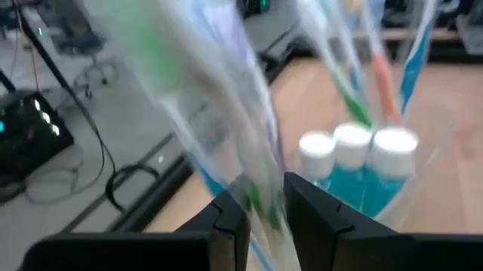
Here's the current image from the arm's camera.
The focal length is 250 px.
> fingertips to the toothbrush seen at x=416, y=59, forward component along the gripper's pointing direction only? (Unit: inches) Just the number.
3.0
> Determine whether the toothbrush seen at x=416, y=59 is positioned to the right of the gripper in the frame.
yes
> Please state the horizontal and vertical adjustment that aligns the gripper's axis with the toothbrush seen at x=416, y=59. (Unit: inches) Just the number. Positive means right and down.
(4.2, -2.0)
